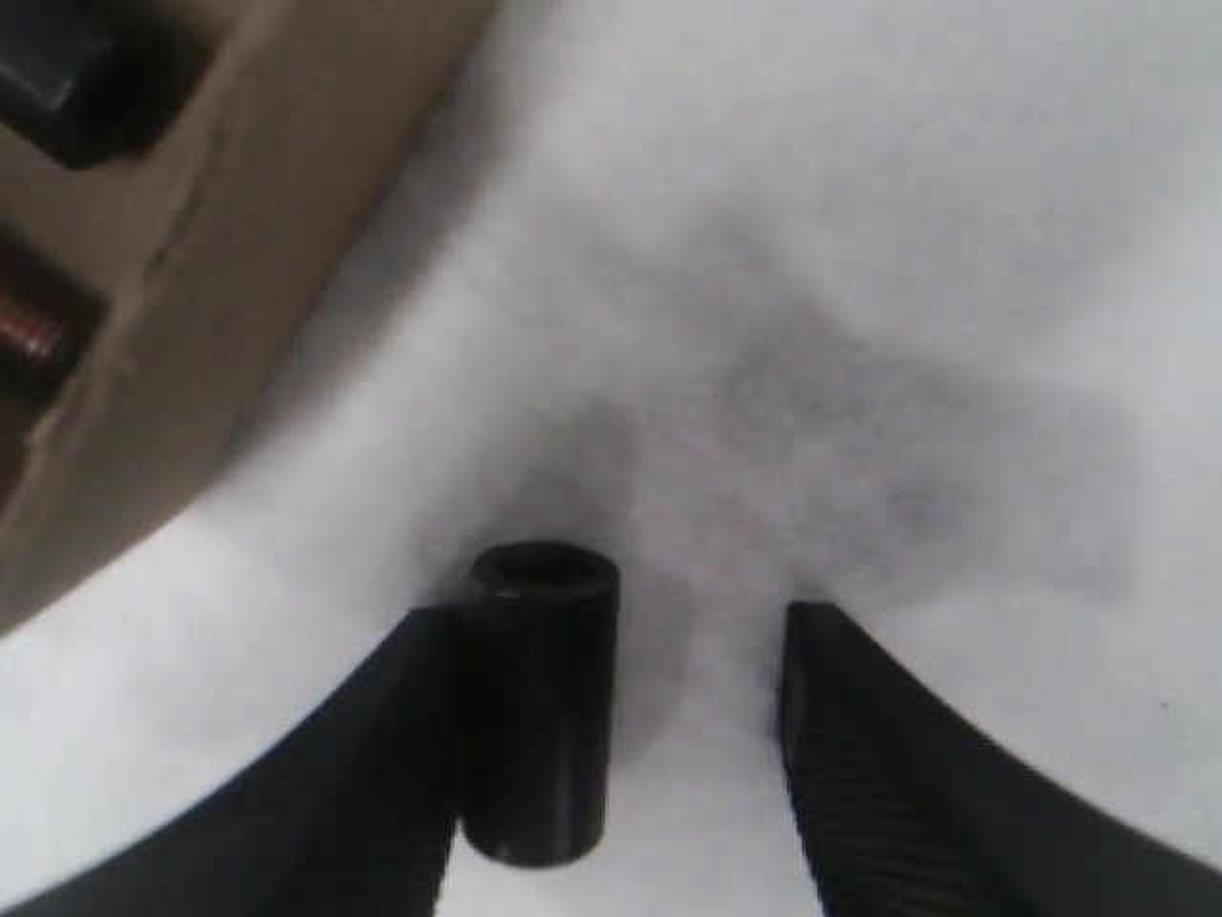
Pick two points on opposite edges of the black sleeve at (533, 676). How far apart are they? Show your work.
True size: about 3.9 cm
Edges: (521, 866), (542, 544)
Size in the image = sqrt((542 - 521)^2 + (866 - 544)^2) = 323 px
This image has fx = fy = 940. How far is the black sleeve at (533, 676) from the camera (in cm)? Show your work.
Distance = focal length * true size / size in the image = 940 * 3.9 / 323 = 11.3 cm
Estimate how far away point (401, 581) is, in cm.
13.1
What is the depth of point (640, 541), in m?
0.129
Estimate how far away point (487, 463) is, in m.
0.127
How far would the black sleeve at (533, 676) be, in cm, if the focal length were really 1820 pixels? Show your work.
Distance = focal length * true size / size in the image = 1820 * 3.9 / 323 = 22.0 cm
